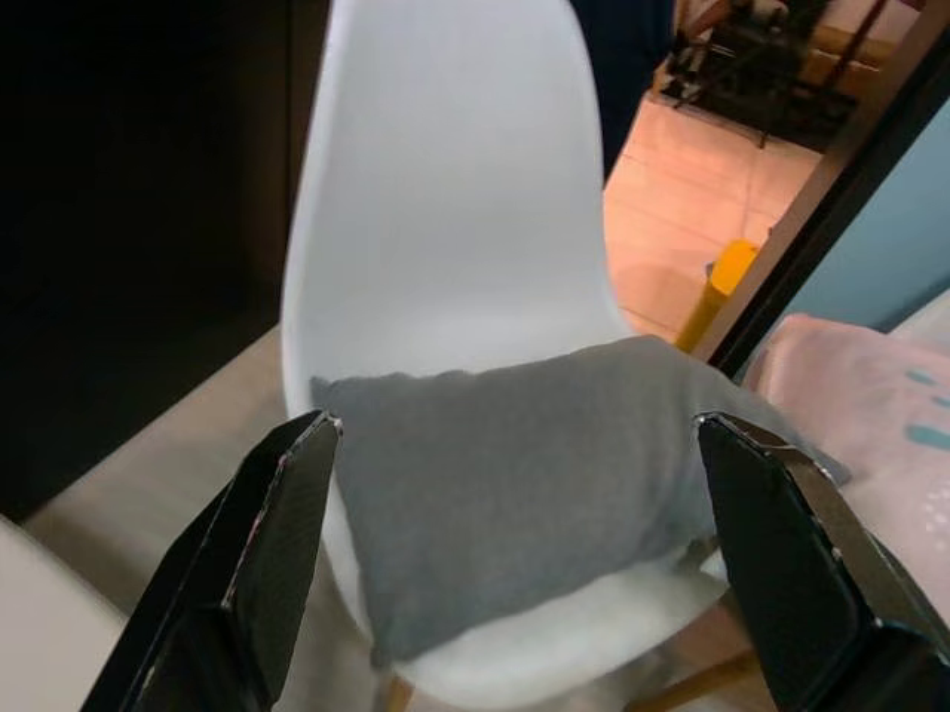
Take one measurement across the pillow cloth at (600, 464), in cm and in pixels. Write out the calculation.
Real size ≈ 36.6 cm
Endpoints: (349, 522), (784, 423)
Size in the image = √((784 − 349)² + (522 − 423)²) = 446 px
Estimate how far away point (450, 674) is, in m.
0.41
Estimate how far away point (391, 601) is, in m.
0.39
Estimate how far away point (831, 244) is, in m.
0.77
